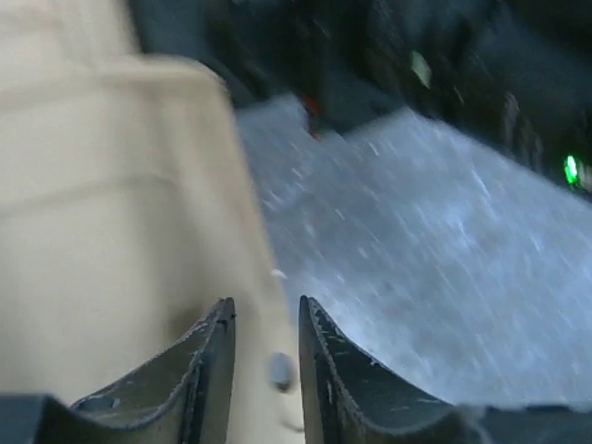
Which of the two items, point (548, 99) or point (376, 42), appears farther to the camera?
point (376, 42)

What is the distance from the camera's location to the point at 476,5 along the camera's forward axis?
0.138 meters

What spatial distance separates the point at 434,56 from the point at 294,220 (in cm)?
21.7

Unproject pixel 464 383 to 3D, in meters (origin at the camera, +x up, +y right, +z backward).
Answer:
(-0.120, 0.125, -0.368)

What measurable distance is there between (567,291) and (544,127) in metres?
0.307

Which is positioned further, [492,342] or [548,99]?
[492,342]

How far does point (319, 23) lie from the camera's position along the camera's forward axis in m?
0.175

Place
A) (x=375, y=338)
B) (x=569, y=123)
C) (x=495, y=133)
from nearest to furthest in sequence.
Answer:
(x=569, y=123) < (x=495, y=133) < (x=375, y=338)

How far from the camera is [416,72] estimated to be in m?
0.157

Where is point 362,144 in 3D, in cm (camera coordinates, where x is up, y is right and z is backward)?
(5.6, 4.8, -36.9)

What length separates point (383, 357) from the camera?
0.360 m

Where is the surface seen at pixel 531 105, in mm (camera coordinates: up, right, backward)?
(29, 59, -129)

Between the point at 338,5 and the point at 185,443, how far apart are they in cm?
15.1

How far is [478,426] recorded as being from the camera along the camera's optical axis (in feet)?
0.106

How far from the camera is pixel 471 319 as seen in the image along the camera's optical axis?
37.2cm

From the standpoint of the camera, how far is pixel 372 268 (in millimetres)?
363

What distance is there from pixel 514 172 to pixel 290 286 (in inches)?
7.57

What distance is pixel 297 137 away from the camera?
36.2cm

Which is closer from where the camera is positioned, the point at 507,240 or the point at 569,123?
the point at 569,123

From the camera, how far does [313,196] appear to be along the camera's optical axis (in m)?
0.360

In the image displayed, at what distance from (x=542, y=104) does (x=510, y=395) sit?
310mm

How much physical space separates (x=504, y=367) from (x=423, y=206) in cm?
13.6

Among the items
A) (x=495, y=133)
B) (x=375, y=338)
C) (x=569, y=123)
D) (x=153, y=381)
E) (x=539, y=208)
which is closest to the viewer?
(x=153, y=381)
